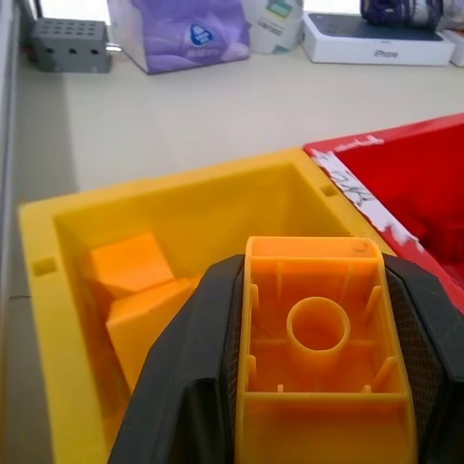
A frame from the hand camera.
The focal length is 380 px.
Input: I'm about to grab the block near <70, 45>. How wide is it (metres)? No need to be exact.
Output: 0.06 metres
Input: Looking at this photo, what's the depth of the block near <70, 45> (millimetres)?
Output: 350 millimetres
